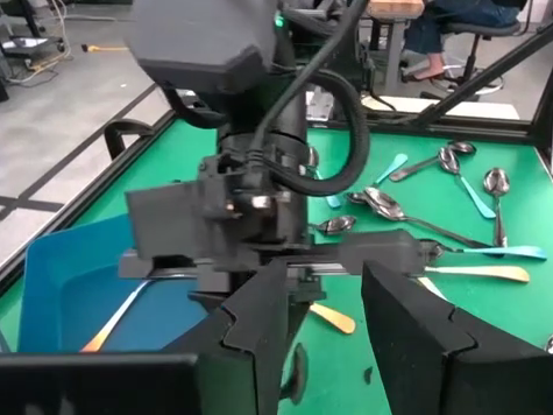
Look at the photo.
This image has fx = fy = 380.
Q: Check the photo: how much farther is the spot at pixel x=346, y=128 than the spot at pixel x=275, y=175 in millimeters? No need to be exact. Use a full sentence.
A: Seen from the camera, the spot at pixel x=346, y=128 lies further off than the spot at pixel x=275, y=175 by about 580mm.
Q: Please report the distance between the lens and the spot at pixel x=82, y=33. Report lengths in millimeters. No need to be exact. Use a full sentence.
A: The camera sees the spot at pixel x=82, y=33 at a depth of 4153mm.
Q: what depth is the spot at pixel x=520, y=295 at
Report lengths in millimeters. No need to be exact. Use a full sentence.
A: Looking through the camera, the spot at pixel x=520, y=295 is about 425mm away.
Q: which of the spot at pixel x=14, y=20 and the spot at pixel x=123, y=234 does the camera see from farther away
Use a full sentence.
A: Of the spot at pixel x=14, y=20 and the spot at pixel x=123, y=234, the more distant from the viewpoint is the spot at pixel x=14, y=20.
